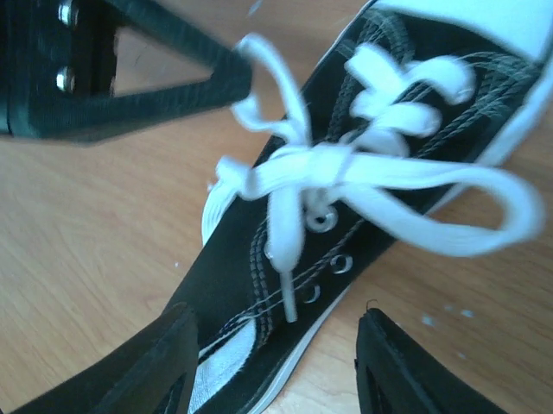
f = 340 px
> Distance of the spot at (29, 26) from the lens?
0.101 m
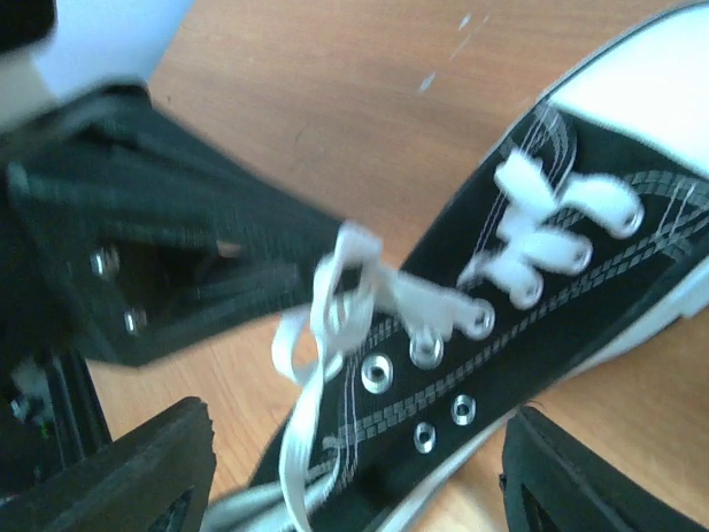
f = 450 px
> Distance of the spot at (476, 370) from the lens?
0.137 m
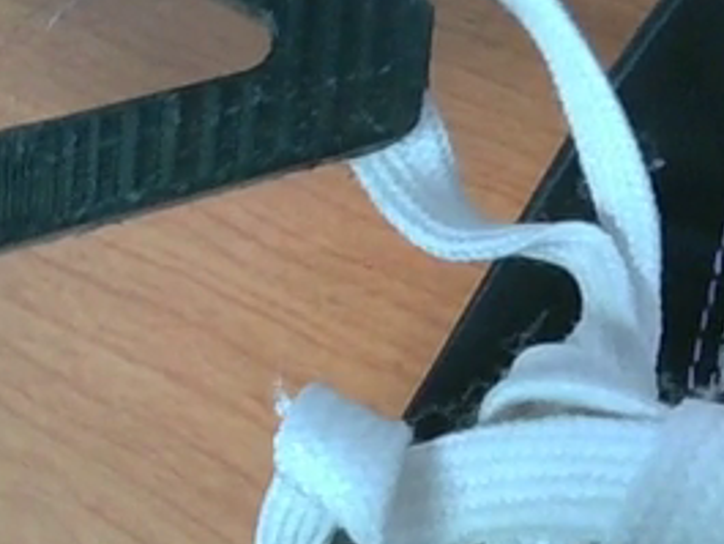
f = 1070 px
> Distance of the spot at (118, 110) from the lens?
0.102 m
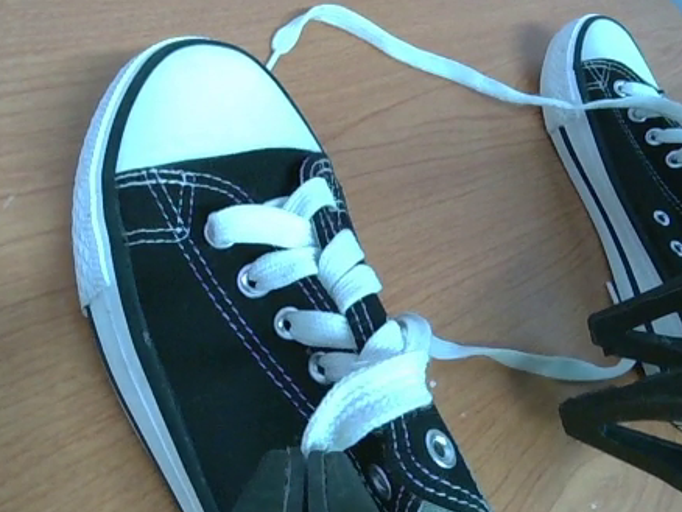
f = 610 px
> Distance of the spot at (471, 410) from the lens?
0.239 m
